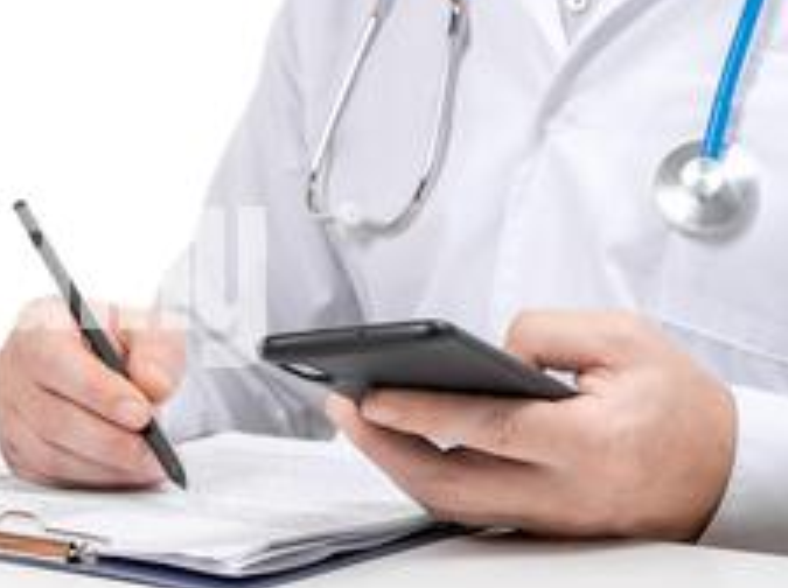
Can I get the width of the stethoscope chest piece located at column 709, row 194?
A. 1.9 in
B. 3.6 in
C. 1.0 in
A
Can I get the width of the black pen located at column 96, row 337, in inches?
0.4 in
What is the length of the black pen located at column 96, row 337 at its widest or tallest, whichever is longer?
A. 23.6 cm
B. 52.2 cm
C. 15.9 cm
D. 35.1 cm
C
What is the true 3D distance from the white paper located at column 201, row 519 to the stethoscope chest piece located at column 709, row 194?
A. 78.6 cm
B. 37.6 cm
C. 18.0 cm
B
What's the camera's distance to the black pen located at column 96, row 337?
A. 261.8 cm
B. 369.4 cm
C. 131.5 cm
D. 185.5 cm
C
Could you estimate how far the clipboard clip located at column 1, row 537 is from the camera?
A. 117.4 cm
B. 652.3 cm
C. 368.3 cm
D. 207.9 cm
A
